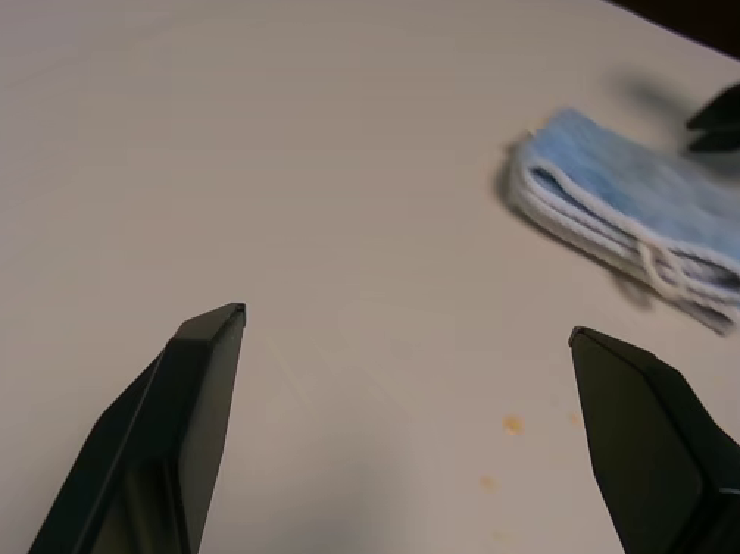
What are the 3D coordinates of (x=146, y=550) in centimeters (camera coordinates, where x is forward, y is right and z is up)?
(8.0, -3.2, -3.9)

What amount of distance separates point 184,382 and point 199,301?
171mm

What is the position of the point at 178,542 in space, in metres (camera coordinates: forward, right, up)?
(0.084, -0.029, -0.040)

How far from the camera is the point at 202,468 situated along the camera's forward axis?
0.091 metres

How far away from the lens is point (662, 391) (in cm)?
9.4

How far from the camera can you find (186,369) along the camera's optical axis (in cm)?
9.2

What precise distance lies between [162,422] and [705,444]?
7.8cm

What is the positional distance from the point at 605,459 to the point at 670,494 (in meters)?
0.021

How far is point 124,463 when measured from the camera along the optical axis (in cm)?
7.4

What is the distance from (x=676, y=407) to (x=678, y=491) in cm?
1.3

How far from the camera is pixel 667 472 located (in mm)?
87

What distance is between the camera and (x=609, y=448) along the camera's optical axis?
105mm

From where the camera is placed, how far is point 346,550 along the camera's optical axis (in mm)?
201

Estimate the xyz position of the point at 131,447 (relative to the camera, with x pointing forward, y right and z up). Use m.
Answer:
(0.076, -0.032, -0.023)

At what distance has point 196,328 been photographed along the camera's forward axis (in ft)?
0.345

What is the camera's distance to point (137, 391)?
0.289 ft
